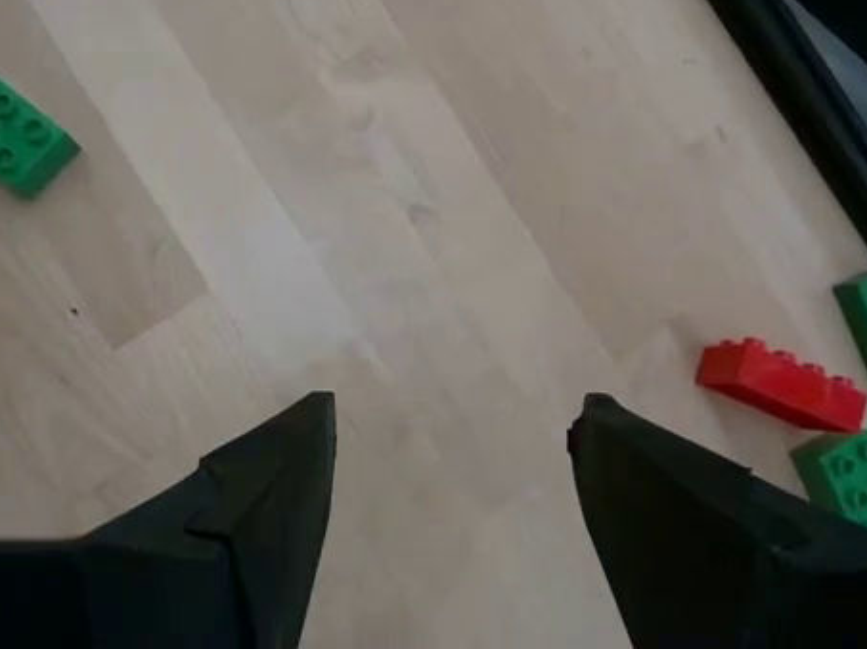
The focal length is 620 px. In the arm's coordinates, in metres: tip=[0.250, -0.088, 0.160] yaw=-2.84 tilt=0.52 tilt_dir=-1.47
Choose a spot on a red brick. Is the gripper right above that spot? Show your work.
Red brick: pixel (778, 381)
Going straight down, the gripper lands at: (379, 410)
Gap right in the picture ≈ 0.177 m
Gap up in the picture ≈ 0.012 m
Picture right, in the arm's axes = (cos(yaw), sin(yaw)) = (cos(-2.84), sin(-2.84)) = (-0.955, -0.297)
Picture up, in the arm's axes = (-sin(yaw), cos(yaw)) = (0.297, -0.955)
Move = gap right × picture right + gap up × picture up = 0.177 × (-0.955, -0.297) + 0.012 × (0.297, -0.955) = (-0.165, -0.064) m
New position = tip + move = (0.250, -0.088) + (-0.165, -0.064) = (0.085, -0.152) m
Length of the move = √((-0.165)² + (-0.064)²) = 0.177 m
Lined up (within 0.02 m)? 0.177 ≥ 0.02, so no
